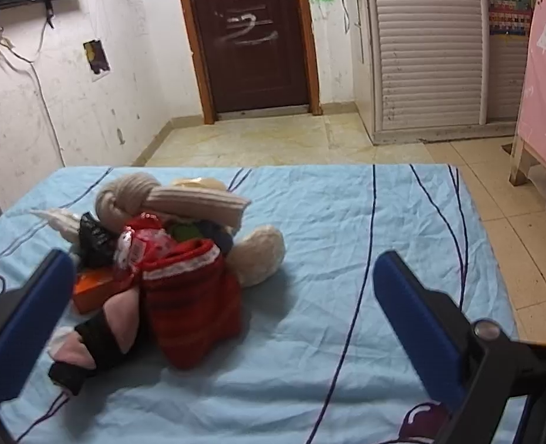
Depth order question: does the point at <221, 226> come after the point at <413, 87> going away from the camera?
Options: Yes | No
No
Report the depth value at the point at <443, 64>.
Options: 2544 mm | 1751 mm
1751 mm
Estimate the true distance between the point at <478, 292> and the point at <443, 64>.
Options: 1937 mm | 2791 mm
1937 mm
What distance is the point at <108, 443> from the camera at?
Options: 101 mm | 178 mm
178 mm
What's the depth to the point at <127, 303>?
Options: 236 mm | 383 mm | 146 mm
236 mm
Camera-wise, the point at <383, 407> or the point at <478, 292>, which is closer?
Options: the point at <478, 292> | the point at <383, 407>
the point at <383, 407>
